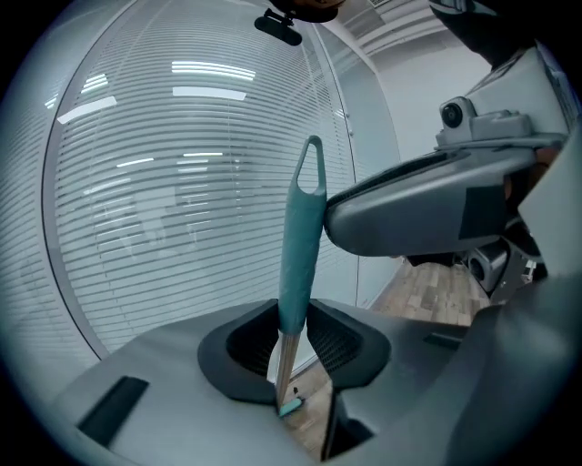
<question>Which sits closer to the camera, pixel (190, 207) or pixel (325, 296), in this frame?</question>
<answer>Pixel (190, 207)</answer>
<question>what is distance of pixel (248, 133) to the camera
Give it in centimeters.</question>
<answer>32.7 cm</answer>
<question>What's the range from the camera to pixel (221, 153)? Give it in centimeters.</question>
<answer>29.6 cm</answer>
